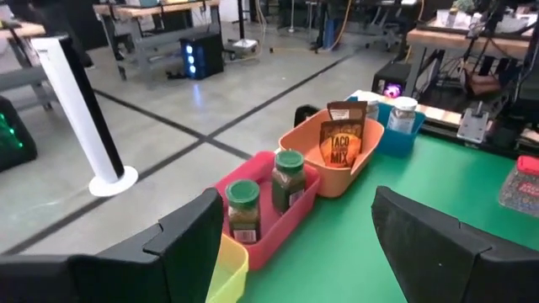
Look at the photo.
Projected onto the approach axis, the distance from the fingertips to the pink tray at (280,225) comes to 22 centimetres.
In my own camera frame, to point at the pink tray I have to go down.
The dark green jar at (289,179) lies roughly 30 centimetres from the fingertips.
The horizontal offset in the image from the tool tip to the green cap at (242,189) is 5 centimetres left.
